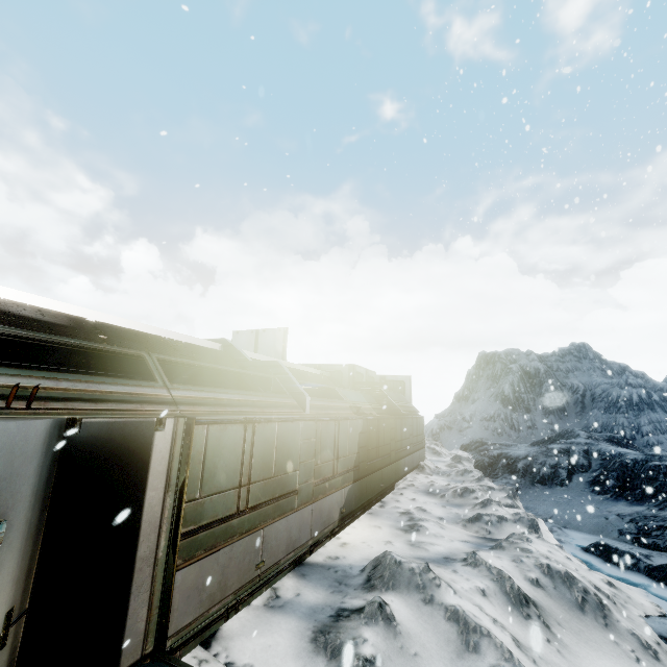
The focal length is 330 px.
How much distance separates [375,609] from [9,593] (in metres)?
4.38

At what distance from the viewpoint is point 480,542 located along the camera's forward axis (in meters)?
8.83

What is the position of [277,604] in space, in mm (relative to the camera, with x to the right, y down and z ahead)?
(-897, 4369, 5367)

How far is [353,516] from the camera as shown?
30.9 feet

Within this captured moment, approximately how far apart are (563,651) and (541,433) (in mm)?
28923

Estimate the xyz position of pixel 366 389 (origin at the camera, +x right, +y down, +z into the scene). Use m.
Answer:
(1.41, 2.40, 14.34)

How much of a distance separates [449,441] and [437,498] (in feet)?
67.8

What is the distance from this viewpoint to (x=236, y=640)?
4.54 meters

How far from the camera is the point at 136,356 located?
5.68 m

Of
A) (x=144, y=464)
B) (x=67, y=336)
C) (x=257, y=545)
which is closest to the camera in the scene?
(x=144, y=464)

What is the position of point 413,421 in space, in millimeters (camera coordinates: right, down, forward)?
(4157, 4592, 17391)

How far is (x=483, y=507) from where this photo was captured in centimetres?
1155

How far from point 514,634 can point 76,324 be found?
863 cm

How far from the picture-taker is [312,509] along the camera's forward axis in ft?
23.9

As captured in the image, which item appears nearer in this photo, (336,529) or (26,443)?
(26,443)

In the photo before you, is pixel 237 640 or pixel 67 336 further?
pixel 67 336

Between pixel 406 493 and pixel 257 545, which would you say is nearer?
pixel 257 545

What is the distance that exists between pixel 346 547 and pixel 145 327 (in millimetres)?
6742

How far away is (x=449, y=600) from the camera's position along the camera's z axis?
5391mm

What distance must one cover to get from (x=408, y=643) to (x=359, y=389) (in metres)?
10.6

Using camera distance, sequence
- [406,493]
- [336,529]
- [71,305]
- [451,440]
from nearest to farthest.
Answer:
[71,305], [336,529], [406,493], [451,440]

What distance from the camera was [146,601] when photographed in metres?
3.93

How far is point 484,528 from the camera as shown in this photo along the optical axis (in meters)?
10.1
